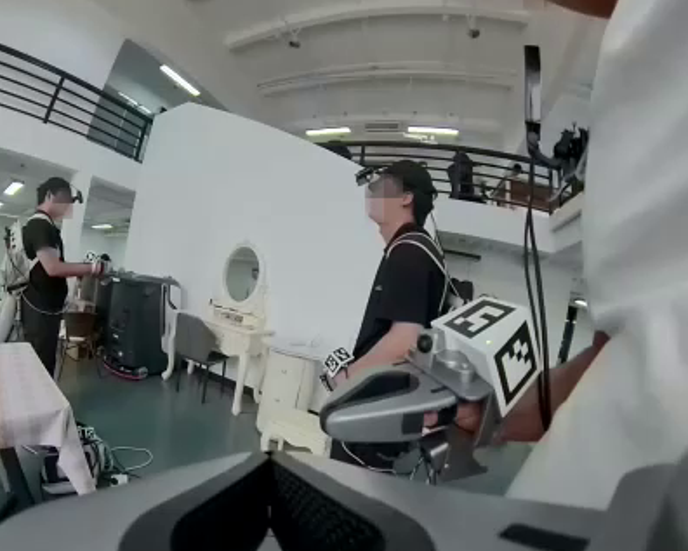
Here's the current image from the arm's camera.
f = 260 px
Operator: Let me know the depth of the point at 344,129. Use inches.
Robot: 263.1
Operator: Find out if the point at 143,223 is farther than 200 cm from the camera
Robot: Yes.
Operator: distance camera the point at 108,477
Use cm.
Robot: 70.8
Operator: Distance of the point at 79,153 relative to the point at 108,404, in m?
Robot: 3.259
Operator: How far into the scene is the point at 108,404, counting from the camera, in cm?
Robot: 133.5
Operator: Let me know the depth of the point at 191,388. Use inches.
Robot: 83.2
